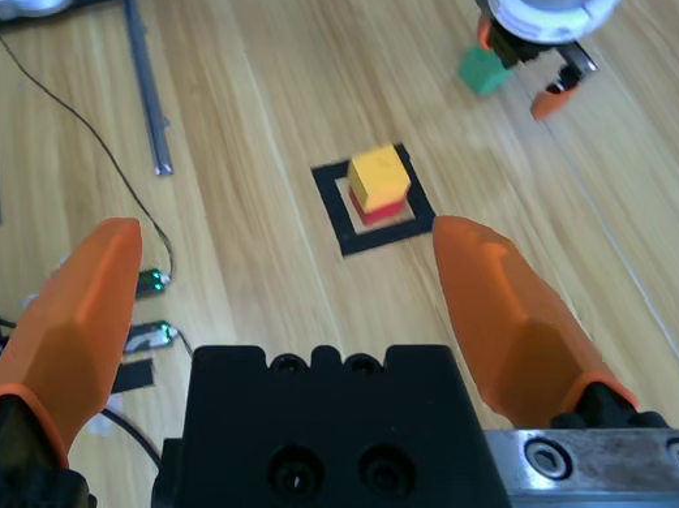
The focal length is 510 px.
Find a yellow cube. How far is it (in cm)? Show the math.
Location: (379, 181)
Endpoints: (351, 189), (404, 167)
Size in pixels = sqrt((404 - 351)^2 + (189 - 167)^2) = 57 px
Real size: about 5.3 cm
Depth = focal length * real size / size in pixels = 510 * 5.3 / 57 = 47.4 cm
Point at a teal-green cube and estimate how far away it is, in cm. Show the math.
Location: (484, 72)
Endpoints: (465, 54), (497, 86)
Size in pixels = sqrt((497 - 465)^2 + (86 - 54)^2) = 45 px
Real size: about 4.9 cm
Depth = focal length * real size / size in pixels = 510 * 4.9 / 45 = 55.5 cm
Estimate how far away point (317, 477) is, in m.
0.066
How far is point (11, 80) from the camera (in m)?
0.603
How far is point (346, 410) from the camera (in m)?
0.073
